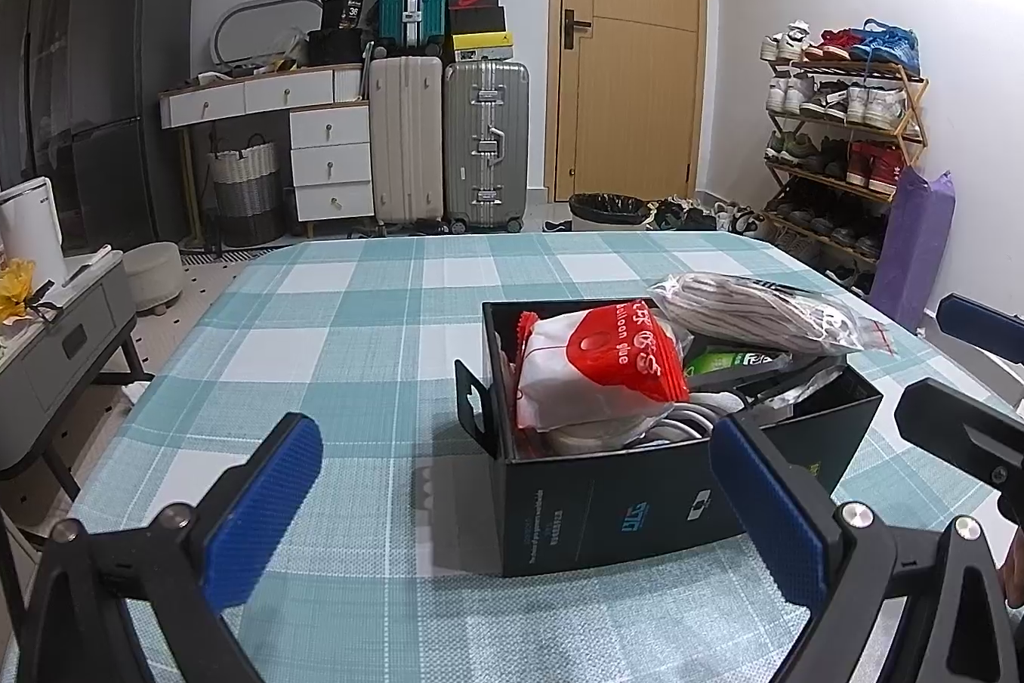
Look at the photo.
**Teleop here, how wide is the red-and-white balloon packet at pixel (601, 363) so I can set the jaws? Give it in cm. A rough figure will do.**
6 cm

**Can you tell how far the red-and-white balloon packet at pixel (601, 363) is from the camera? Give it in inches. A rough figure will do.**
6 in

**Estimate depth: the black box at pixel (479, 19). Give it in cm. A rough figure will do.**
174 cm

